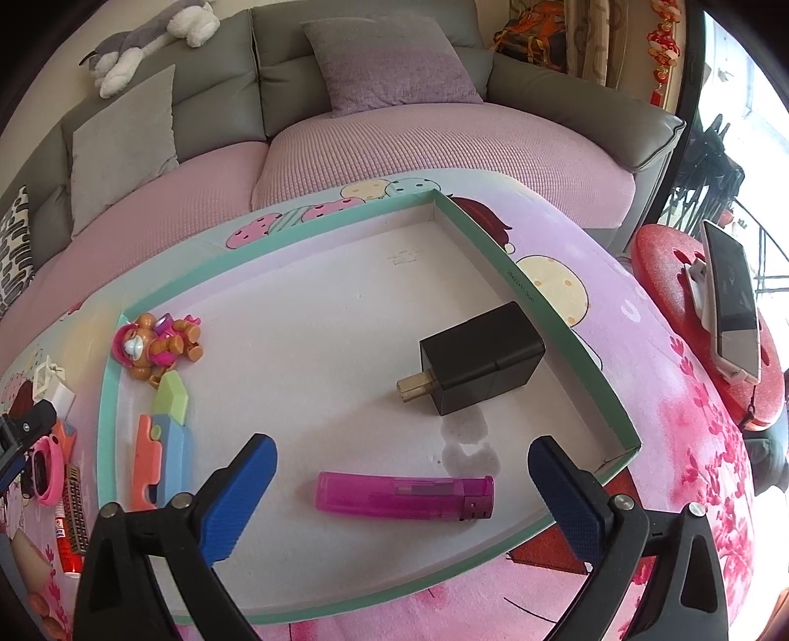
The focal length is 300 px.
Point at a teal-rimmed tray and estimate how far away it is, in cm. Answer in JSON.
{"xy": [493, 247], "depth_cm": 18.4}
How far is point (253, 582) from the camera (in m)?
0.106
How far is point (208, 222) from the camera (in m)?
0.344
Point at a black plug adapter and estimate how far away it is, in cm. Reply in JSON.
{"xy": [481, 358], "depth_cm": 12.6}
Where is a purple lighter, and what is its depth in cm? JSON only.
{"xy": [405, 498], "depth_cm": 12.2}
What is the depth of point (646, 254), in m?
0.238
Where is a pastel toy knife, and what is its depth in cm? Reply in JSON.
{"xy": [167, 442], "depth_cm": 12.8}
